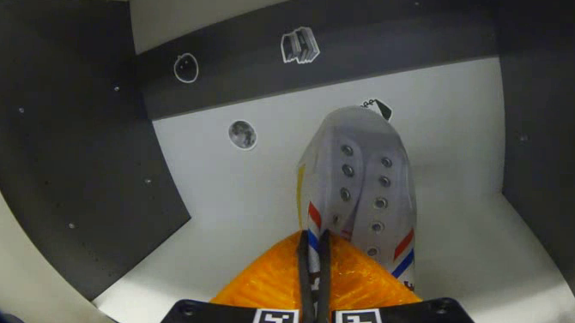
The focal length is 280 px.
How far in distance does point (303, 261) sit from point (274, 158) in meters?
0.23

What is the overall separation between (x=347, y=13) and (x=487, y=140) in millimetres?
230

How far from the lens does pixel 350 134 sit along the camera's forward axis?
154mm

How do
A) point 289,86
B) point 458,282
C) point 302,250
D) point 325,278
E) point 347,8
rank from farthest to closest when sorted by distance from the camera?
1. point 289,86
2. point 347,8
3. point 458,282
4. point 302,250
5. point 325,278

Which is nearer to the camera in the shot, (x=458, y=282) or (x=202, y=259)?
(x=458, y=282)

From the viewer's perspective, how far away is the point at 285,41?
0.27 meters

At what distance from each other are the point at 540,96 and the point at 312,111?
0.782 feet

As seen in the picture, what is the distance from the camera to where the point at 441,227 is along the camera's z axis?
27.2 centimetres

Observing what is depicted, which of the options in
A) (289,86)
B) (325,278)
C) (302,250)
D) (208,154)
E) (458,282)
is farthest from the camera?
(208,154)

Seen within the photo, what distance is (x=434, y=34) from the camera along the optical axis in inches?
8.62

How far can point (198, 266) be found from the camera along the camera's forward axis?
1.042 ft

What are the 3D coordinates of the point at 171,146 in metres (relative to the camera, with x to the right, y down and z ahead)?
(-0.177, -0.019, 0.387)

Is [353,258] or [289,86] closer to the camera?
[353,258]

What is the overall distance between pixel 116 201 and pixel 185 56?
240 millimetres

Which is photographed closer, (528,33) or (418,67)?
(528,33)

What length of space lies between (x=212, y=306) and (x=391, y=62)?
0.27m

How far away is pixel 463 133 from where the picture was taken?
25.8 cm

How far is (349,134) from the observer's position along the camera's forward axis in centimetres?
15.4

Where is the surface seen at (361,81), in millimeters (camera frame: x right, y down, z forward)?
(78, -94, 265)

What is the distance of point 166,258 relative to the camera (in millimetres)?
340

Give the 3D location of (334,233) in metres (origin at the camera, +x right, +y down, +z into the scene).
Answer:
(0.024, 0.045, 0.141)

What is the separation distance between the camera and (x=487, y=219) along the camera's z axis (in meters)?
0.25

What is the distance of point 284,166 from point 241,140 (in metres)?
0.07
